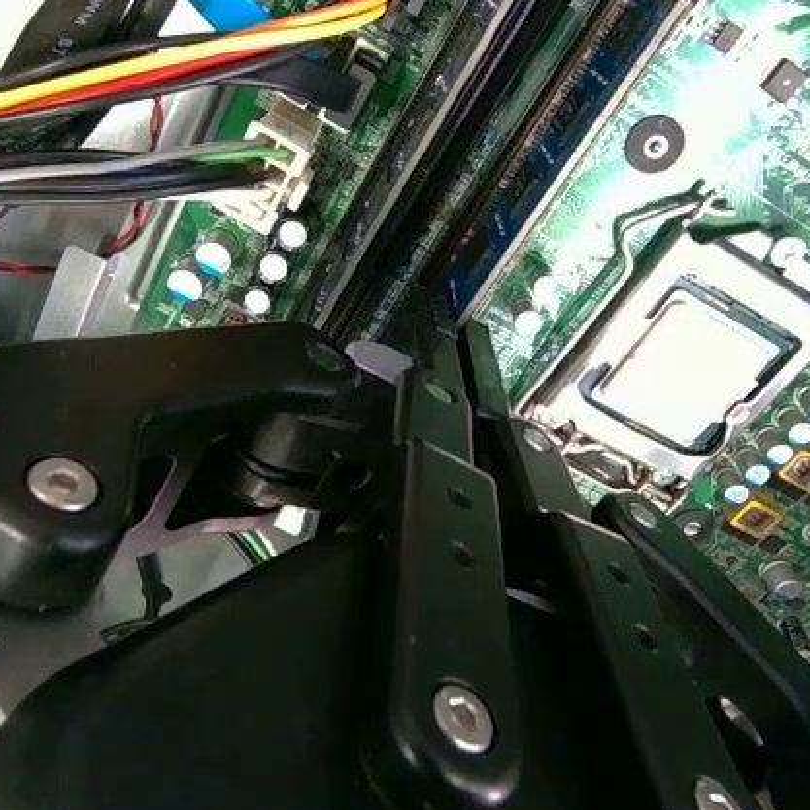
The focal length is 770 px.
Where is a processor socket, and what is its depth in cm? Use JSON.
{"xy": [706, 333], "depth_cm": 17.4}
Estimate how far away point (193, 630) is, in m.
0.071
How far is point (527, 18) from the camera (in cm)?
14.1
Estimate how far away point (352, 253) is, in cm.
15.3
